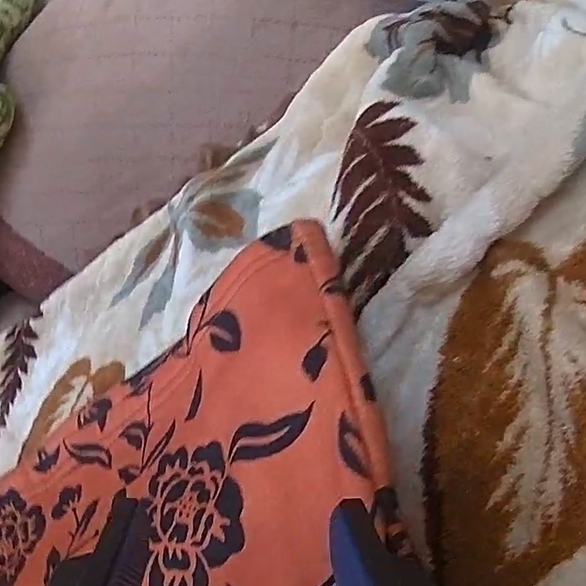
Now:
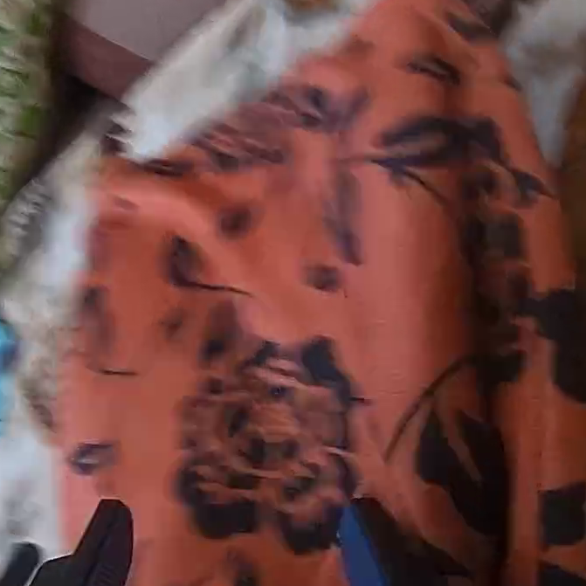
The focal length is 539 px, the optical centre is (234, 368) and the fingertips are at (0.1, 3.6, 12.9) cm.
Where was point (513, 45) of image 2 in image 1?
[401, 281]
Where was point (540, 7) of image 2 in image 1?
[426, 242]
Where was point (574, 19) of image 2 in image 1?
[455, 253]
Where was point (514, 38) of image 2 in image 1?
[402, 275]
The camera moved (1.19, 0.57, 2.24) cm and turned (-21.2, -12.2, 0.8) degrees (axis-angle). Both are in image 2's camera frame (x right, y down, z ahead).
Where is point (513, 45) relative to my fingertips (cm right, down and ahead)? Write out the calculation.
Match in image 1: (401, 281)
Lens distortion: too large to triangulate
Estimated depth ~ 15.0 cm
Right of the camera ~ 10.1 cm
Down from the camera ~ -11.7 cm
Offset = (right, down, depth) - fingertips = (10.1, -11.7, 15.0) - (0.1, 3.6, 12.9) = (10.0, -15.3, 2.1) cm
Is that point where the fingertips would close? no
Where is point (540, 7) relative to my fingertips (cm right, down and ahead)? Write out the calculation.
Match in image 1: (426, 242)
Lens distortion: too large to triangulate
Estimated depth ~ 13.4 cm
Right of the camera ~ 10.7 cm
Down from the camera ~ -12.7 cm
Offset = (right, down, depth) - fingertips = (10.7, -12.7, 13.4) - (0.1, 3.6, 12.9) = (10.6, -16.3, 0.5) cm
Is that point where the fingertips would close? no
